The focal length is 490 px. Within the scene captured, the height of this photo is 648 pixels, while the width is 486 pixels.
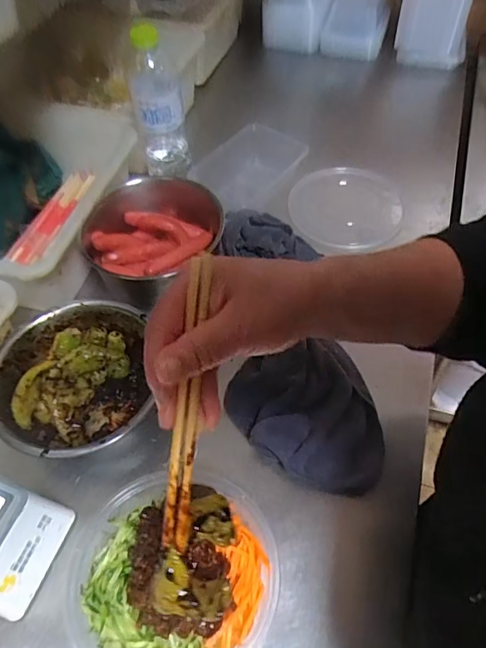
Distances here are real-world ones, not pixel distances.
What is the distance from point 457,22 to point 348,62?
0.207m

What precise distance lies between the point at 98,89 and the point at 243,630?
86.0cm

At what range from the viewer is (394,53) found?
3.109 ft

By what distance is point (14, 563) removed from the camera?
0.415m

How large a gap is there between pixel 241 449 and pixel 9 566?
0.771ft

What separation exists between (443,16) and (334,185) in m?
0.373

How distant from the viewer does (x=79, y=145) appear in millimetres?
701

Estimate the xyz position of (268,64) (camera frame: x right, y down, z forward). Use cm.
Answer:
(5.2, -52.9, 101.9)

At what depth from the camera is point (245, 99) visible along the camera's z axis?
1.035 meters

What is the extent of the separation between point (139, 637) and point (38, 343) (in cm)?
33.0

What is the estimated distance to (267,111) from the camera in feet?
3.450

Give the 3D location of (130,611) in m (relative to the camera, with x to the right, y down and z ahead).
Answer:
(-0.086, 0.221, 0.366)

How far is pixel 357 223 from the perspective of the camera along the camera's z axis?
2.338 ft

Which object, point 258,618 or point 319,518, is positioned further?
point 319,518

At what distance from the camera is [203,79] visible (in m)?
0.933

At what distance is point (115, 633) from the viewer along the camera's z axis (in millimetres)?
359

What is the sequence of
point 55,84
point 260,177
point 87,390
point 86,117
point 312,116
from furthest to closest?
point 312,116 → point 55,84 → point 260,177 → point 86,117 → point 87,390

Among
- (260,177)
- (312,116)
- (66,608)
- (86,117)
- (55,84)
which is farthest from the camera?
(312,116)

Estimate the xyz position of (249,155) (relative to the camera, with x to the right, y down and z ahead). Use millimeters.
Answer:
(10, -263, 776)

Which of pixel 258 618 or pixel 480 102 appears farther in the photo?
pixel 480 102

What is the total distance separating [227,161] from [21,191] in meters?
0.309

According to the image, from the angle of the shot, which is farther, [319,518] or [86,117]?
[86,117]

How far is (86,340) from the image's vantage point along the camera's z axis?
0.557 meters
